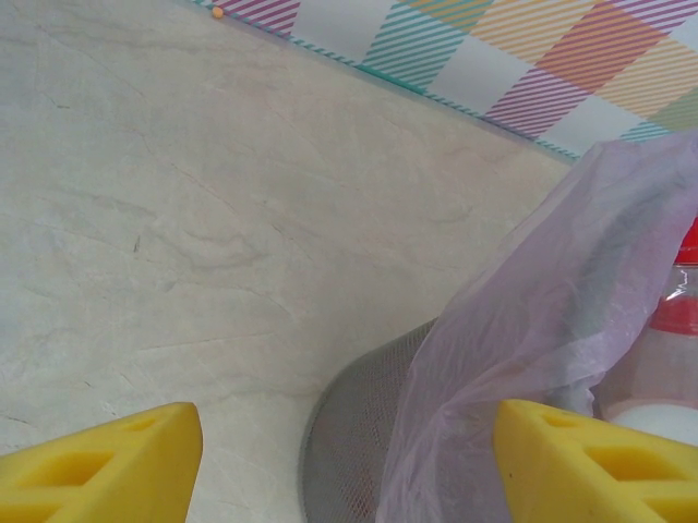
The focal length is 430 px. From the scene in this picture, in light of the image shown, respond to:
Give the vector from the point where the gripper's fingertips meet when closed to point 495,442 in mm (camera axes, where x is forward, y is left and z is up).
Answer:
(1, -33, -4)

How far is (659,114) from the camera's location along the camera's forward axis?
518 mm

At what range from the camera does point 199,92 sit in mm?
404

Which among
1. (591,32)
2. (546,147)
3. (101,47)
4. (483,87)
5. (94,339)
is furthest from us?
(546,147)

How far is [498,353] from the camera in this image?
11.5 cm

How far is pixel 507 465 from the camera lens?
87mm

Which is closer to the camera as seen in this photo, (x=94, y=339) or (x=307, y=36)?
(x=94, y=339)

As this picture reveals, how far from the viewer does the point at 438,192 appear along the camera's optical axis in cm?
47.1

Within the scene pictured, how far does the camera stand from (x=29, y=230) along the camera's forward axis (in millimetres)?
316

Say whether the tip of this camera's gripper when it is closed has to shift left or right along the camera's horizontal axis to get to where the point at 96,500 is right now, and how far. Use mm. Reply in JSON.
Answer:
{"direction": "left", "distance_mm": 34}

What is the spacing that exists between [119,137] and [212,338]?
0.621 ft

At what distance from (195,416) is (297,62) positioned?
0.443 metres

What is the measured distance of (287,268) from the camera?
38.0 cm

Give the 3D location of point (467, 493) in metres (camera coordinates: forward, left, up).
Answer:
(0.107, -0.031, -0.058)

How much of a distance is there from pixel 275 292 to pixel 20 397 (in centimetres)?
19.1

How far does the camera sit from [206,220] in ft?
1.205

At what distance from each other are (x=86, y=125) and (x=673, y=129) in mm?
660

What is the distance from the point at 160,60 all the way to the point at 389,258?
28.7 cm

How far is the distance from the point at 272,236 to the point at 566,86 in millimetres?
390

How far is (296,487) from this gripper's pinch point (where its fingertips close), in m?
0.272

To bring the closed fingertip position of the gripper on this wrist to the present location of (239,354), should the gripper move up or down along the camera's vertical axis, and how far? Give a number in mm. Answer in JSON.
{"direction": "down", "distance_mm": 38}

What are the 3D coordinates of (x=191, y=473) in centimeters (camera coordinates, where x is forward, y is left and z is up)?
(8.8, 3.1, -4.4)

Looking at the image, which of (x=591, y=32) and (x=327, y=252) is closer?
(x=327, y=252)

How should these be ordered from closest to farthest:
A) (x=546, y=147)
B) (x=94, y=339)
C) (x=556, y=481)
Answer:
(x=556, y=481), (x=94, y=339), (x=546, y=147)

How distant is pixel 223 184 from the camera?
0.383m

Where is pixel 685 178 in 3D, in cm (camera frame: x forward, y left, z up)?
(12.2, -9.8, 2.4)

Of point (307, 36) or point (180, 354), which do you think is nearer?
point (180, 354)
